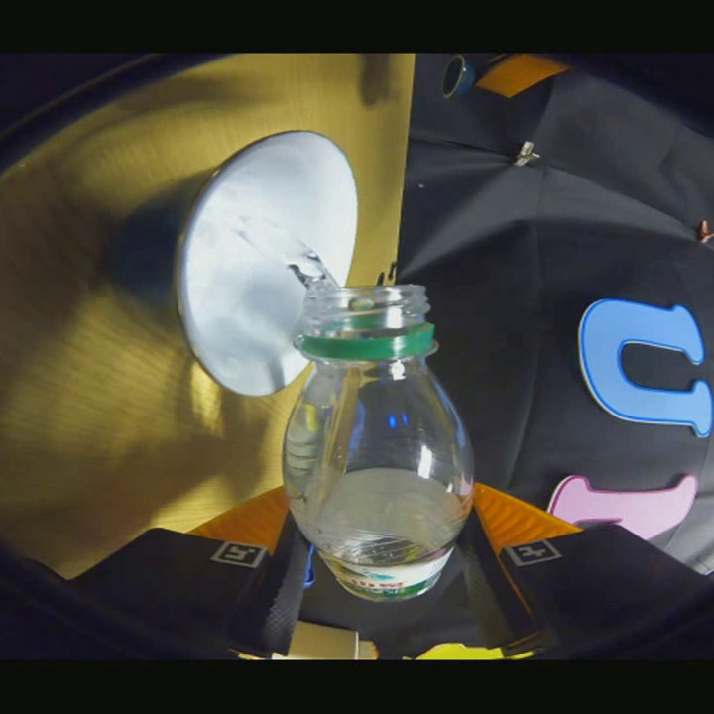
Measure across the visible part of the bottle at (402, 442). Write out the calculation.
Real span ≈ 6.1 cm
Opposite edges: (283, 444), (469, 442)
Span in the image = √((469 − 283)² + (444 − 442)²) = 186 px
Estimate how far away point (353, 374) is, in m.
0.08
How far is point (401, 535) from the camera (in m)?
0.09
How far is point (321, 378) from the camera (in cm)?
8.8
